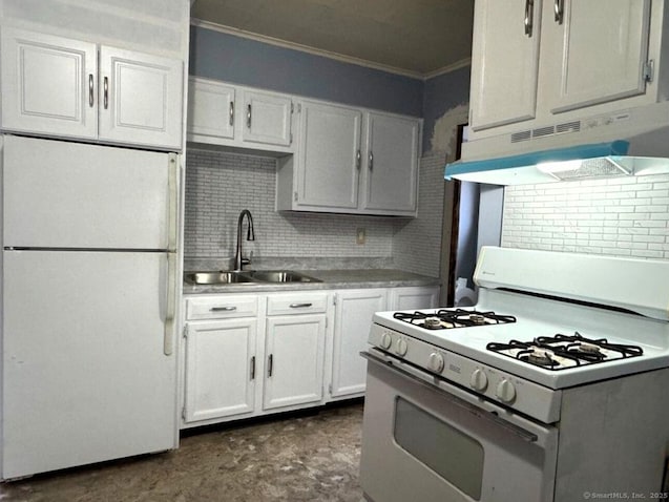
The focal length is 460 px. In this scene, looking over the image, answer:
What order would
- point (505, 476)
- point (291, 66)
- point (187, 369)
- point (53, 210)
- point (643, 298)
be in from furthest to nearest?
point (291, 66)
point (187, 369)
point (53, 210)
point (643, 298)
point (505, 476)

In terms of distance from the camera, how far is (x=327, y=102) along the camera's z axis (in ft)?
10.2

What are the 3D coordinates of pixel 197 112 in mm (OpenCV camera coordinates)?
(-810, -820, 2712)

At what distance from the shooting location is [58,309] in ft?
6.77

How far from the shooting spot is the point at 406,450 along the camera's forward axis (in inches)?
64.6

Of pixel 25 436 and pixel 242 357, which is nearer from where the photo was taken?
pixel 25 436

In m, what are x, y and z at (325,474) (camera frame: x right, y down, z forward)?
(-0.05, 1.11, 2.26)

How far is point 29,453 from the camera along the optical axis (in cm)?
206

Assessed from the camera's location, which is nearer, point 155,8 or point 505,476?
point 505,476

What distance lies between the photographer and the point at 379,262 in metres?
3.76

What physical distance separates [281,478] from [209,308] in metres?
0.94

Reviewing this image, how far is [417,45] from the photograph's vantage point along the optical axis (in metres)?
2.93

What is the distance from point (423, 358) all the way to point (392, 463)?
0.46 metres

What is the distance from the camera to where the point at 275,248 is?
331cm

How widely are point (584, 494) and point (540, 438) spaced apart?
268 mm

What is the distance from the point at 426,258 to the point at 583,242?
1639mm

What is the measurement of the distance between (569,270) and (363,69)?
2.20m

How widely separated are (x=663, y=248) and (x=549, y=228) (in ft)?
1.51

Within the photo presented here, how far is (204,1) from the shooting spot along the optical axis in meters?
2.47

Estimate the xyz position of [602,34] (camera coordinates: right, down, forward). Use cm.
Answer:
(87, -71, 149)

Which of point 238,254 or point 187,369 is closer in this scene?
point 187,369

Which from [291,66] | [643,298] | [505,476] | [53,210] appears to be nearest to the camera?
[505,476]

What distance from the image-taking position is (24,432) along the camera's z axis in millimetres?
2047
